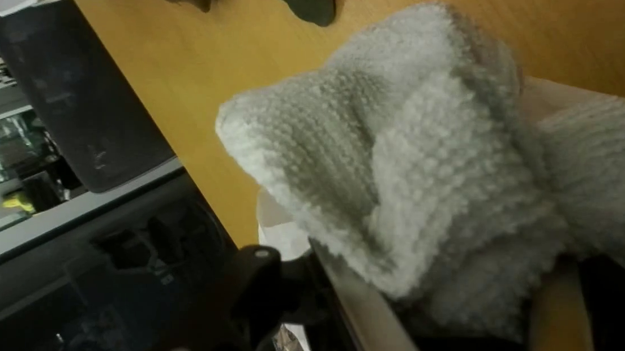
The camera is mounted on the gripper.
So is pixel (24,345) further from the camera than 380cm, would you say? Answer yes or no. No
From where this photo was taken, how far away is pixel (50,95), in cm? 85.5
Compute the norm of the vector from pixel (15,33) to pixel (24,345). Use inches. 107.5
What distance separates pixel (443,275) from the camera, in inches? 3.8
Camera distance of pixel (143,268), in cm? 323.2
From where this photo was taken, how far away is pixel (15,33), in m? 0.864
